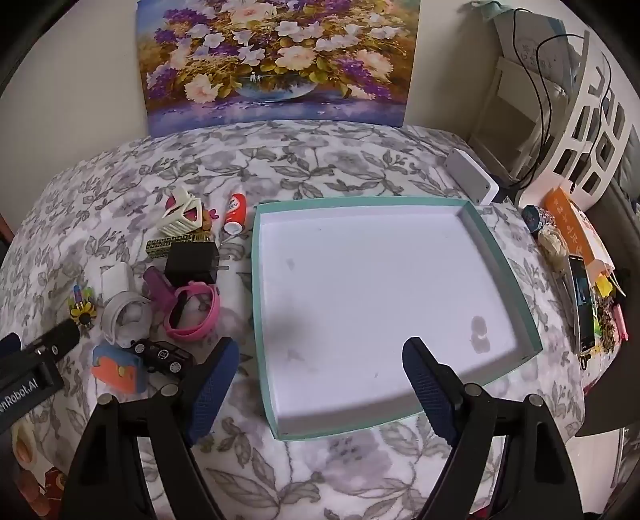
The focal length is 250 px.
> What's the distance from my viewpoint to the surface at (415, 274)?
Depth: 256 millimetres.
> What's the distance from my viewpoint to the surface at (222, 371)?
Depth: 87 millimetres.
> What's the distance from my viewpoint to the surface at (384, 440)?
Depth: 169 millimetres.
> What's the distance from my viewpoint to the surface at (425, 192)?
Depth: 339 millimetres.
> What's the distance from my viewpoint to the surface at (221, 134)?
Depth: 407 millimetres.
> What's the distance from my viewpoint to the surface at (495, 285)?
Depth: 255 millimetres.
